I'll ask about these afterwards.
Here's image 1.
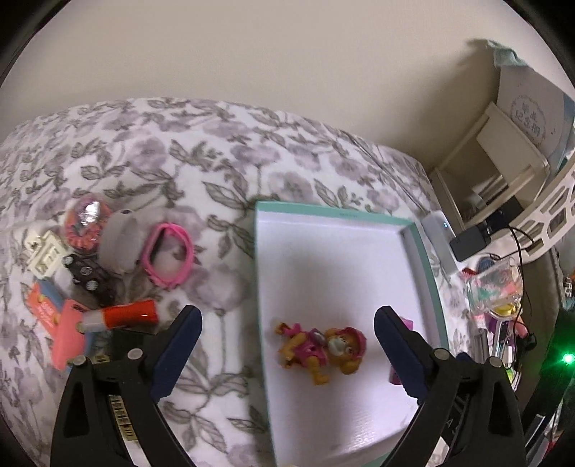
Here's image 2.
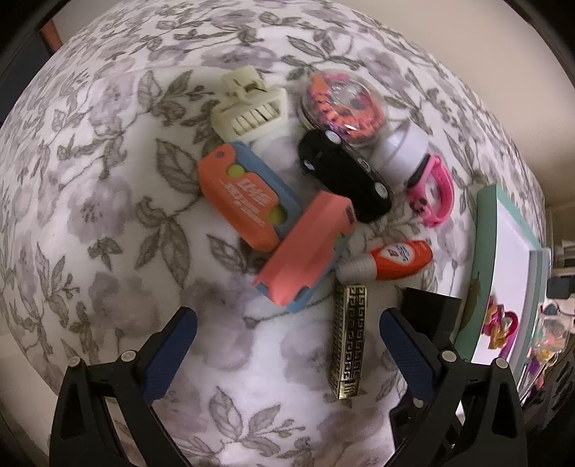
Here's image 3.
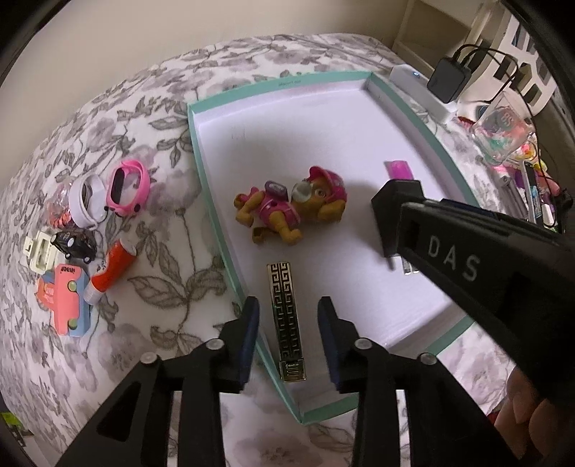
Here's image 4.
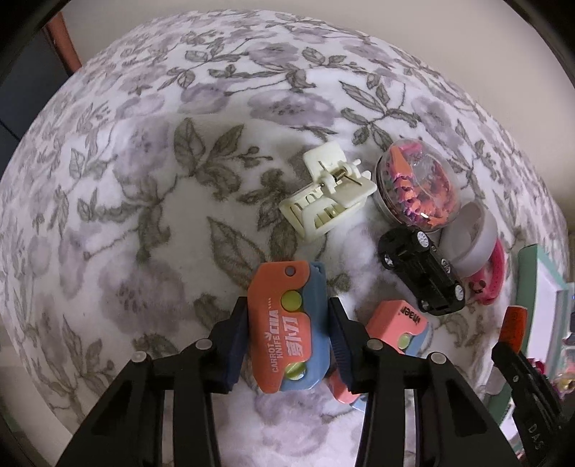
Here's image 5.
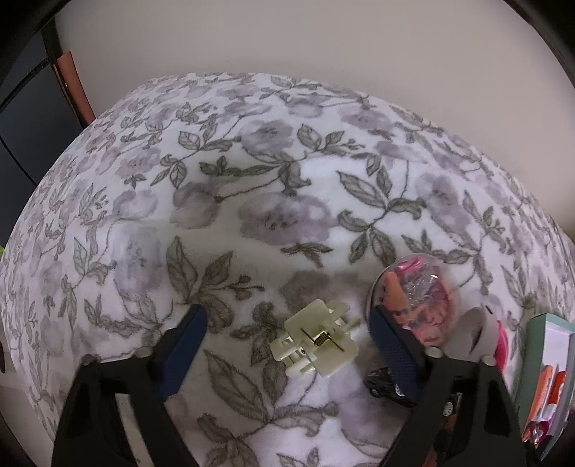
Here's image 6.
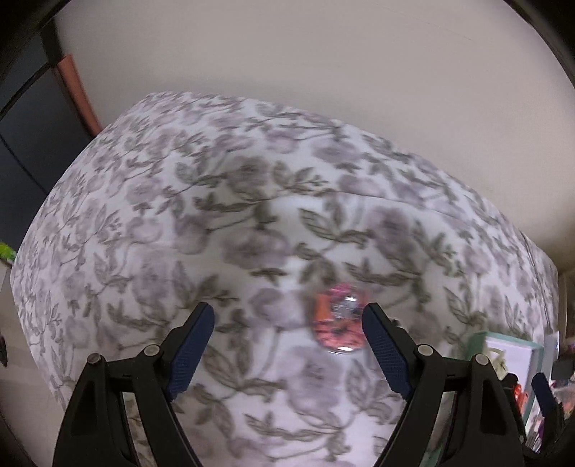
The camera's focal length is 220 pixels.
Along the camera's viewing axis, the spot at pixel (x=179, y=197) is 27.6cm out.
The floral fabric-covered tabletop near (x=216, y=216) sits 26.3cm from the camera.
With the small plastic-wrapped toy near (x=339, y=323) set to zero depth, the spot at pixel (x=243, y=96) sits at 20.6cm.
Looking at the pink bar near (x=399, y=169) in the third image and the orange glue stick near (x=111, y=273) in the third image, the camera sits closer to the orange glue stick.
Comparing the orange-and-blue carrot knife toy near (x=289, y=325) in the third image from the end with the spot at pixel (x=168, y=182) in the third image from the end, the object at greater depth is the spot at pixel (x=168, y=182) in the third image from the end.
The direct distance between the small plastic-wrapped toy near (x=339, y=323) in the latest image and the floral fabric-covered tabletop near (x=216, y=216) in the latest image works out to 18.9cm.
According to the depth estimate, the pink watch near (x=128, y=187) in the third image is 18.4cm from the camera.
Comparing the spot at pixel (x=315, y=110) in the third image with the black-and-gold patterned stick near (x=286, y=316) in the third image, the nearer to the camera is the black-and-gold patterned stick near (x=286, y=316) in the third image.
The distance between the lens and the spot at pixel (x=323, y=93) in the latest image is 32.5cm.
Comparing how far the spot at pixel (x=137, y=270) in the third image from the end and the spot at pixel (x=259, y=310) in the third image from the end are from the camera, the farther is the spot at pixel (x=137, y=270) in the third image from the end.
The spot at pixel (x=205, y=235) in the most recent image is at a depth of 25.2cm.
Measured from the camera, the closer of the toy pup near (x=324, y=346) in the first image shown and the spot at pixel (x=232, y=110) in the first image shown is the toy pup near (x=324, y=346) in the first image shown.
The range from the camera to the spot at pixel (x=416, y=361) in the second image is 7.0cm.
